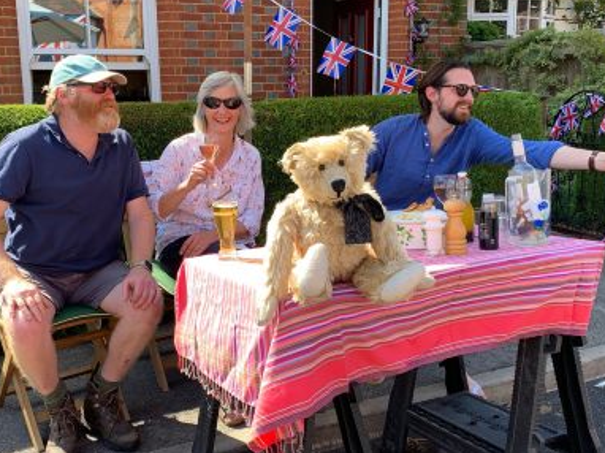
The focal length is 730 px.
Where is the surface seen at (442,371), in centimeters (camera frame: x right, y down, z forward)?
(82, 85, 431)

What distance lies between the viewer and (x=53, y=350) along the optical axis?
308 cm

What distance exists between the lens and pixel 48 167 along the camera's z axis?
325cm

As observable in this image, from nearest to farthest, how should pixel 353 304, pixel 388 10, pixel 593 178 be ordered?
pixel 353 304 → pixel 593 178 → pixel 388 10

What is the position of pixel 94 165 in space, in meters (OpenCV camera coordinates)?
(-0.97, -0.28, 3.36)

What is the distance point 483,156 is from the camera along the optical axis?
364cm

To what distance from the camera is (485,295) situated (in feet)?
8.56

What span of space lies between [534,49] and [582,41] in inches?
22.5

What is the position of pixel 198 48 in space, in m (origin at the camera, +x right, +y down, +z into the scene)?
(-1.08, -1.84, 7.58)

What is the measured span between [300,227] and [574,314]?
1.26m

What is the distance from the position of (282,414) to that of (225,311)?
17.4 inches

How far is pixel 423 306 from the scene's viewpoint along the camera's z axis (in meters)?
2.47

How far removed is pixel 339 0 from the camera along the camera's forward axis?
9.96 metres

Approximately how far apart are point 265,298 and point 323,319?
220 millimetres

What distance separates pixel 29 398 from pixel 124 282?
910 millimetres

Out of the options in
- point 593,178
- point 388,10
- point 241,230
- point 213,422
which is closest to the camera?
point 213,422

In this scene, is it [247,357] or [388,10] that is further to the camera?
[388,10]

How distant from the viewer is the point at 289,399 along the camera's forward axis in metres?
2.19

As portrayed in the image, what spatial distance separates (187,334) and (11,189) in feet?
3.64

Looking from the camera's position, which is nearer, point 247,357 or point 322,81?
point 247,357

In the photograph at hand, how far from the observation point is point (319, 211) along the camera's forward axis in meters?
2.23

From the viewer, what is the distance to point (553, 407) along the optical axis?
4038 mm
